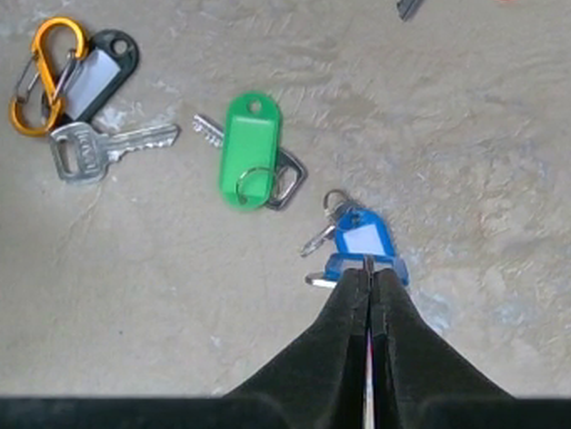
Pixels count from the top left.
Does the orange clip need to be pushed right or left to be horizontally centred in the photo? Right.
What camera-frame translation would place the orange clip at (52, 79) exactly where the green-tagged key at (253, 116) is (left/right, up/down, forward/back)? No need to be exact. Right 8 cm, down 2 cm and forward 0 cm.
Would the gripper, opening to 5 cm, be too small for the green-tagged key? True or false? False.
